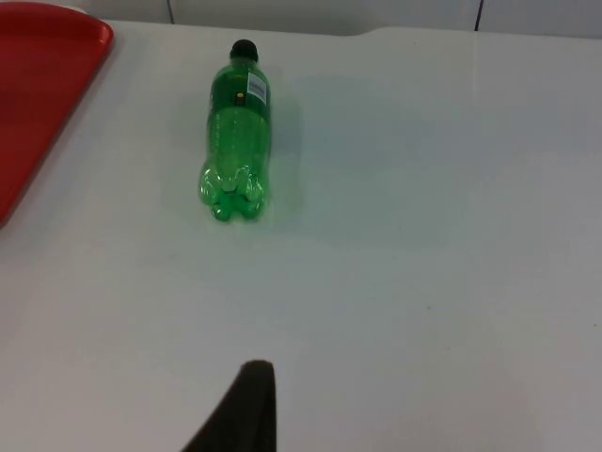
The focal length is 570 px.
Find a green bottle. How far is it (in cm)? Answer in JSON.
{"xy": [232, 181], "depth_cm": 48.9}
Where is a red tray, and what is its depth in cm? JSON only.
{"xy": [53, 46], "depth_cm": 71.4}
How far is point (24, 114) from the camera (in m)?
0.63
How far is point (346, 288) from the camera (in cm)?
46.9
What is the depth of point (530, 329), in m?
0.44
